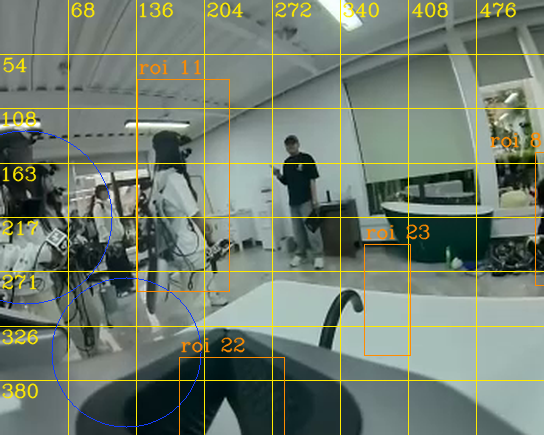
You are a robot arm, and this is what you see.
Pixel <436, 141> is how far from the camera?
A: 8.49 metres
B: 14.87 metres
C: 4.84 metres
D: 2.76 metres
D
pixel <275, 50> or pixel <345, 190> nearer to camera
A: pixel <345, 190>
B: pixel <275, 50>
B
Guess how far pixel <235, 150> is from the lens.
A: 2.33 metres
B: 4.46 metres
B
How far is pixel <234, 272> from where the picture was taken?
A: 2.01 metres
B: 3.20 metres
B
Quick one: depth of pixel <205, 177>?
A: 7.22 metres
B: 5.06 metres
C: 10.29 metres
B
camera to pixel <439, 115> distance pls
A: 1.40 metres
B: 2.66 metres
B
